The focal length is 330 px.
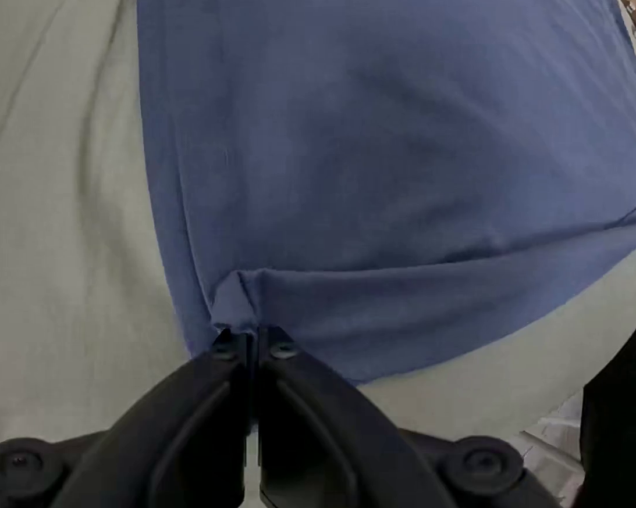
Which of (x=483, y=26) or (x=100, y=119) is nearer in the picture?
(x=100, y=119)

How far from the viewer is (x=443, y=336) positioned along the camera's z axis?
14.8 cm

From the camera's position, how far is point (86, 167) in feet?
0.297

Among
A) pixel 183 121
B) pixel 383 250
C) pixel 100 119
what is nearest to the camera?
pixel 100 119

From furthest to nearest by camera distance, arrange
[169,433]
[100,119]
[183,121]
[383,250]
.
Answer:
[383,250] > [183,121] > [100,119] > [169,433]

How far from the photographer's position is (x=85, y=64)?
0.083m

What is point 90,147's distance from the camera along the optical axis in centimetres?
8.9

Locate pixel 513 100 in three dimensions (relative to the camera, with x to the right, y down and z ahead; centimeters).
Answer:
(11.0, -7.5, 14.9)

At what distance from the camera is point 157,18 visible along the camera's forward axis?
101mm

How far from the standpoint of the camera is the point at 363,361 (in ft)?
0.450

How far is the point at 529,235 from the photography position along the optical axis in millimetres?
154

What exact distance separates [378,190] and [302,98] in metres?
0.048

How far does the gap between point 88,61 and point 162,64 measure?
31 millimetres

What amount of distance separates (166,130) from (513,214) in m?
0.164

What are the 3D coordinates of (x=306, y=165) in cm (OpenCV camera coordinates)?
(-0.4, -3.4, 12.5)

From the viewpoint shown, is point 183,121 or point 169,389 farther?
point 183,121

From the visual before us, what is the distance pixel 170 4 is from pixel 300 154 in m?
0.088

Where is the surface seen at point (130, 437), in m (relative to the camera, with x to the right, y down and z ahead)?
(-0.036, 0.041, 0.056)

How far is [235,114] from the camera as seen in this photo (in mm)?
116

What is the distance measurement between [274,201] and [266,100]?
0.134 ft

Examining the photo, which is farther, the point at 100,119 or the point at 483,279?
the point at 483,279

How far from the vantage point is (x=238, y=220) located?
119 mm

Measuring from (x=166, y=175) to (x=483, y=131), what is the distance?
0.477 ft
